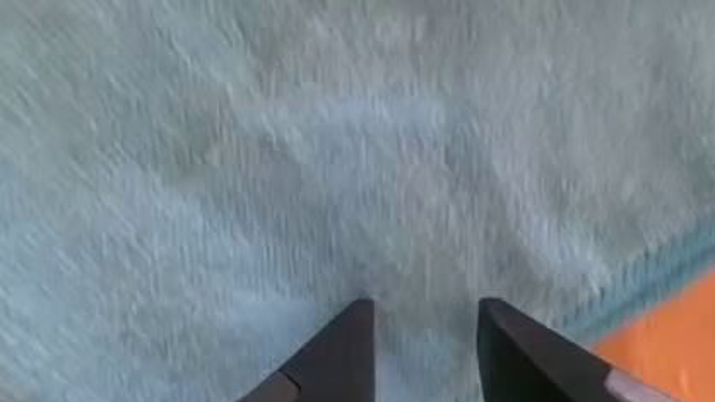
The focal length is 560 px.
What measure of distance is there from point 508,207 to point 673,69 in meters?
0.042

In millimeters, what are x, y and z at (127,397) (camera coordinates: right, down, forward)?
(-46, 39, 109)

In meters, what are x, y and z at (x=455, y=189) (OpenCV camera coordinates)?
(0.019, -0.002, 0.107)

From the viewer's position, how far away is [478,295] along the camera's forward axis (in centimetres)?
11.2

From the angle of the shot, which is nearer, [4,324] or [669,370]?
[4,324]

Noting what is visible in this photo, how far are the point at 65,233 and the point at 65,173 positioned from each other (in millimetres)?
11

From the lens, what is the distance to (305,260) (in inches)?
4.21

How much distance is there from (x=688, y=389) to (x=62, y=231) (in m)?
0.140

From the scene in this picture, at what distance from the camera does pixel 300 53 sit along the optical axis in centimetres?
10.0

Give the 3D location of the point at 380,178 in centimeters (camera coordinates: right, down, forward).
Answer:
(0.4, -0.4, 10.5)

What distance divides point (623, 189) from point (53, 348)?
0.381 feet

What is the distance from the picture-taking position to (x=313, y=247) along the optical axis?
10.7cm

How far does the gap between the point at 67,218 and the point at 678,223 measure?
12.0cm

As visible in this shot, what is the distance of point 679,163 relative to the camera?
0.111 meters

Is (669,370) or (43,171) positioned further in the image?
(669,370)

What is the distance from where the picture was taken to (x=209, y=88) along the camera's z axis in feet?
0.323

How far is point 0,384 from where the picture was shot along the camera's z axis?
0.106m

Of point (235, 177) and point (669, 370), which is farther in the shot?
point (669, 370)

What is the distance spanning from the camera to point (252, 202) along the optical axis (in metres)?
0.104

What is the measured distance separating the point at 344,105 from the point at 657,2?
0.063m

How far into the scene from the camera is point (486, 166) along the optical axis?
0.351 ft
